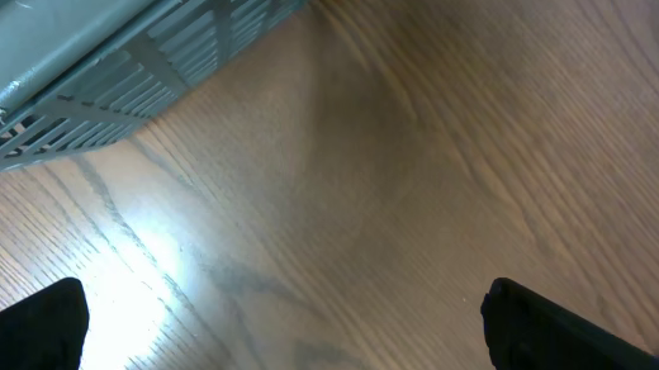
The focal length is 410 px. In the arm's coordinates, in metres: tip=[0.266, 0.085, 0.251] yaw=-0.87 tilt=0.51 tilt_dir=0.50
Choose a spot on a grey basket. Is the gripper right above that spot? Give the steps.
Grey basket: pixel (133, 13)
Spot straight below the gripper: (245, 208)
Error right in the image ≈ -0.039 m
Error up in the image ≈ 0.073 m
Image right, in the arm's axes = (cos(yaw), sin(yaw)) = (cos(-0.87), sin(-0.87)) = (0.645, -0.764)
Image up, in the arm's axes = (-sin(yaw), cos(yaw)) = (0.764, 0.645)
Move = error right · image right + error up · image up = -0.039 · (0.645, -0.764) + 0.073 · (0.764, 0.645) = (0.031, 0.077) m
Goal = tip + move = (0.266, 0.085) + (0.031, 0.077) = (0.297, 0.162) m
Distance to move = √(0.031² + 0.077²) = 0.083 m
Lined up (within 0.02 m)? 0.083 ≥ 0.02, so no
